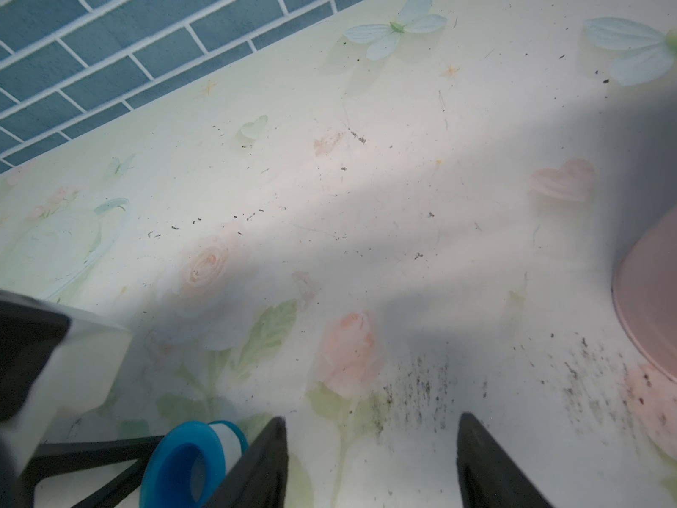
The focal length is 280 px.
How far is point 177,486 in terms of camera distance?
0.561 feet

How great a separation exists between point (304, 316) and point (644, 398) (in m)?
0.19

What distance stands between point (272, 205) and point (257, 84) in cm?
19.7

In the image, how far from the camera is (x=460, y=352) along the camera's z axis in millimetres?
160

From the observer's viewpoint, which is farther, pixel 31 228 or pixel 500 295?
pixel 31 228

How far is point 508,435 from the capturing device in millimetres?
135

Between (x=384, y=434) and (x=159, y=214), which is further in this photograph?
(x=159, y=214)

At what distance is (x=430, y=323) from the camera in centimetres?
17.4

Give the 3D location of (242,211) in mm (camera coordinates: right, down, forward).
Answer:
(-89, -36, 281)

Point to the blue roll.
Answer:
(187,458)

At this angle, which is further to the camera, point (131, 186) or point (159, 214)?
point (131, 186)

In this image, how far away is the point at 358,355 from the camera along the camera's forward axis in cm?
18.1

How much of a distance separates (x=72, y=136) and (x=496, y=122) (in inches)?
25.41

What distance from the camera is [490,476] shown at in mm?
63

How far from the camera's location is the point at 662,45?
202 mm

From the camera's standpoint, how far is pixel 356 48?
340 millimetres

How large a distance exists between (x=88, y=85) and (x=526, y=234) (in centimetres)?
60.8

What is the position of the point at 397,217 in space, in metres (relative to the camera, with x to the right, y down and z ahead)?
(0.047, -0.025, 0.217)
